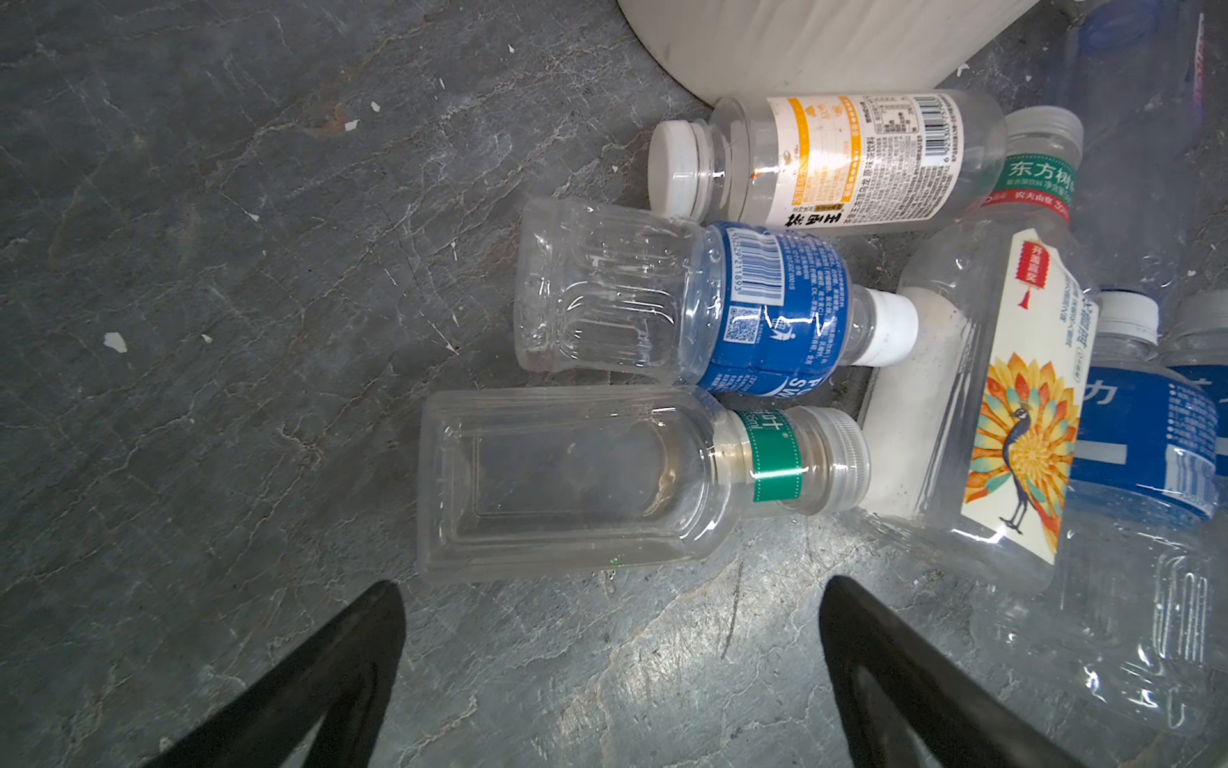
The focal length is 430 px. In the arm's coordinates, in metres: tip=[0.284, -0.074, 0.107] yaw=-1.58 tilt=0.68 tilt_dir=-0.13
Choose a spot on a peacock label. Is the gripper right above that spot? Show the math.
Peacock label: pixel (1046, 313)
Spot straight below the gripper: (596, 567)
Error right in the image ≈ 0.169 m
Error up in the image ≈ 0.081 m
Image right, in the arm's axes = (cos(yaw), sin(yaw)) = (cos(-1.58), sin(-1.58)) = (-0.009, -1.000)
Image up, in the arm's axes = (-sin(yaw), cos(yaw)) = (1.000, -0.009)
Move = error right × image right + error up × image up = 0.169 × (-0.009, -1.000) + 0.081 × (1.000, -0.009) = (0.079, -0.170) m
New position = tip + move = (0.284, -0.074) + (0.079, -0.170) = (0.363, -0.244) m
Distance to move = √(0.079² + (-0.170)²) = 0.187 m
Lined up (within 0.02 m)? 0.187 ≥ 0.02, so no
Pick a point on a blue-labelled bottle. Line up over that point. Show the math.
Blue-labelled bottle: pixel (726, 308)
Spot straight below the gripper: (596, 567)
Error right in the image ≈ 0.044 m
Error up in the image ≈ 0.078 m
Image right, in the arm's axes = (cos(yaw), sin(yaw)) = (cos(-1.58), sin(-1.58)) = (-0.009, -1.000)
Image up, in the arm's axes = (-sin(yaw), cos(yaw)) = (1.000, -0.009)
Move = error right × image right + error up × image up = 0.044 × (-0.009, -1.000) + 0.078 × (1.000, -0.009) = (0.078, -0.045) m
New position = tip + move = (0.284, -0.074) + (0.078, -0.045) = (0.362, -0.119) m
Distance to move = √(0.078² + (-0.045)²) = 0.090 m
Lined up to begin with (within 0.02 m)? 0.090 ≥ 0.02, so no
